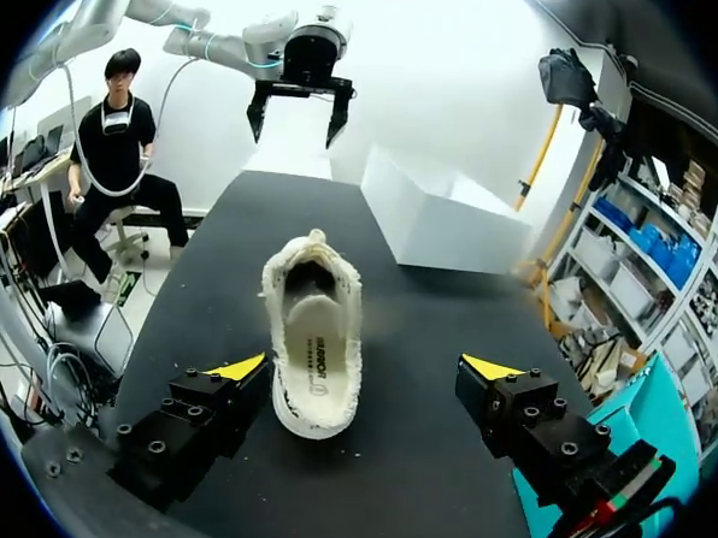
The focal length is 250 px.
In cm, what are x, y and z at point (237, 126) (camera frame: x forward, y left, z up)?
(129.2, 76.9, 89.6)

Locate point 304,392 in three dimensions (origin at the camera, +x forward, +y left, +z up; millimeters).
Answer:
(188, 45, -101)

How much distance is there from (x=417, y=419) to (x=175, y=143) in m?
1.99

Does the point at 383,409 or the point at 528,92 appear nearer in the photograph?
the point at 383,409

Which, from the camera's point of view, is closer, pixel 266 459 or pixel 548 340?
pixel 266 459

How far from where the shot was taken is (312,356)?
0.22 m

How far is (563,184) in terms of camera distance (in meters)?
1.50

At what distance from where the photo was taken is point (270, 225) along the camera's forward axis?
17.92 inches

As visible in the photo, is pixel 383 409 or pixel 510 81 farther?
pixel 510 81

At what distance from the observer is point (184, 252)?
33.7cm

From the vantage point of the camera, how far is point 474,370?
9.4 cm

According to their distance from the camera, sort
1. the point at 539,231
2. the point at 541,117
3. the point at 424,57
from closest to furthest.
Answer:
the point at 424,57, the point at 541,117, the point at 539,231

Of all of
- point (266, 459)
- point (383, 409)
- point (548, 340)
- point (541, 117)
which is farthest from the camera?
point (541, 117)

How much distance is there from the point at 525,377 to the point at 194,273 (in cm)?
37.9

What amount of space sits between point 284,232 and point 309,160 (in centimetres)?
111.1

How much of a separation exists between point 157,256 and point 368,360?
167.6 centimetres

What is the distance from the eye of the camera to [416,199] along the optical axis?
15.87 inches

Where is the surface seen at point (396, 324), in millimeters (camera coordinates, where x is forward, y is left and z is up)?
(334, -51, -74)

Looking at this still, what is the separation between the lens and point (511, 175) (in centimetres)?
159.0

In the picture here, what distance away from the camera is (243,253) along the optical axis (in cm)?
37.2

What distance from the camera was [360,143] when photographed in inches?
57.80

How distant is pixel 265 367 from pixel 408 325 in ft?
0.84

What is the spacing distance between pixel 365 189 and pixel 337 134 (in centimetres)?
40.7
